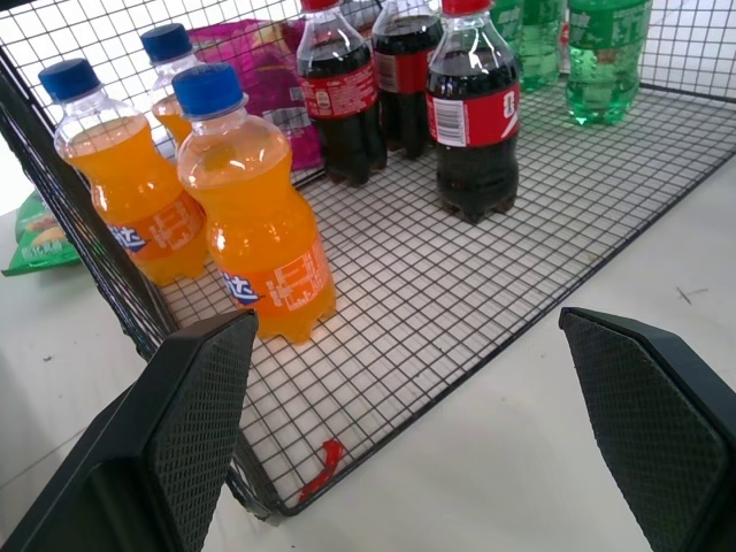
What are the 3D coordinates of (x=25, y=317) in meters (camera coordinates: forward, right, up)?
(0.359, -0.274, -0.031)

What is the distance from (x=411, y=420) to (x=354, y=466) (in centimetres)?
3.5

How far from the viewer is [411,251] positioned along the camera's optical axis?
12.85 inches

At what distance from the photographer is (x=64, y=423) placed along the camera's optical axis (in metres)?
0.271

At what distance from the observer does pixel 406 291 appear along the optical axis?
298mm

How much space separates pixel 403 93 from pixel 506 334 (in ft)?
0.730

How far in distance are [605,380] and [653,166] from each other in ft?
1.092

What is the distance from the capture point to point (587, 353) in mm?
95

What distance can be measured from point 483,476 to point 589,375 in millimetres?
126

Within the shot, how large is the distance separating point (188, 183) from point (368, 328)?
0.132m

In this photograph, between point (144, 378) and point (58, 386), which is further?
point (58, 386)

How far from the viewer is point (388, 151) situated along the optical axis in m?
0.439

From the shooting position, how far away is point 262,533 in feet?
0.654

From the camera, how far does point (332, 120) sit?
354 mm

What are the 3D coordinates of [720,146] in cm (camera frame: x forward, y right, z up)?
(35.0, 27.7, 10.4)

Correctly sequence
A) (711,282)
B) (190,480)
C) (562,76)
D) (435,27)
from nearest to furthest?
1. (190,480)
2. (711,282)
3. (435,27)
4. (562,76)

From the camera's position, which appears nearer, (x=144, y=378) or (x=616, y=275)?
(x=144, y=378)

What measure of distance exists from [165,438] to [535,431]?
18.9 cm

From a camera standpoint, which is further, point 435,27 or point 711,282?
point 435,27

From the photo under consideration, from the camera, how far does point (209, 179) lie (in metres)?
0.208

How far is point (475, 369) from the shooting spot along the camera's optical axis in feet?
0.790

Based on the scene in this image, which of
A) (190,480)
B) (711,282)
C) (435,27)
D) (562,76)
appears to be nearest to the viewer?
(190,480)

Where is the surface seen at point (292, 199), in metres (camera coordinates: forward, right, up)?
(0.236, -0.039, 0.041)
